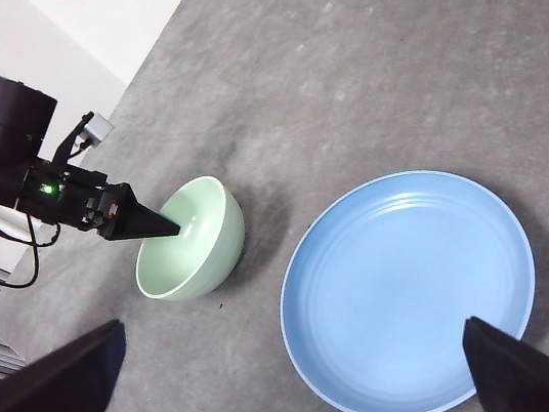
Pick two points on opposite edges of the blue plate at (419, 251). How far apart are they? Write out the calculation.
Real size ≈ 19.4 cm
Edges: (320, 395), (490, 191)
Size in pixels = √((490 - 320)² + (395 - 191)²) = 266 px
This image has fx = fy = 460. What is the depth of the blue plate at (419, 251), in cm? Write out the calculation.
Depth = focal length · real size / size in pixels = 460 · 19.4 / 266 = 33.5 cm
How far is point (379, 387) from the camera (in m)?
0.335
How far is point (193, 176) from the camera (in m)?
0.612
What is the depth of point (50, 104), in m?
0.418
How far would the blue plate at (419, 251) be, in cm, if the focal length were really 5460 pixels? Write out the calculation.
Depth = focal length · real size / size in pixels = 5460 · 19.4 / 266 = 398.2 cm
